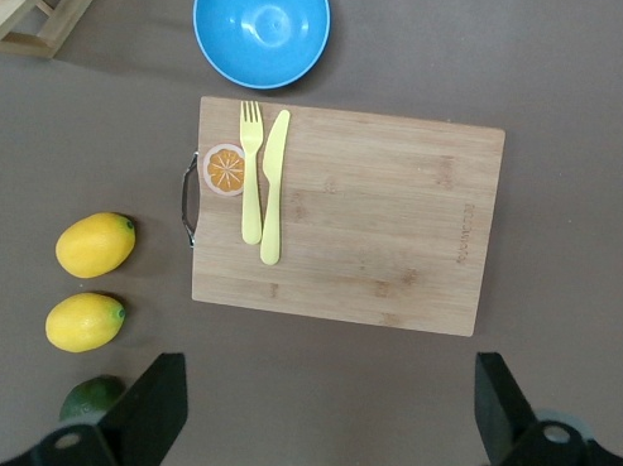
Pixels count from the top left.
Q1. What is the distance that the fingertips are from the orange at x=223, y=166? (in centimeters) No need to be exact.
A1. Approx. 41 centimeters.

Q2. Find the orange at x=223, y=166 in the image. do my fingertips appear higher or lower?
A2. Lower.

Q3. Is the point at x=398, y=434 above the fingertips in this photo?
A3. No.

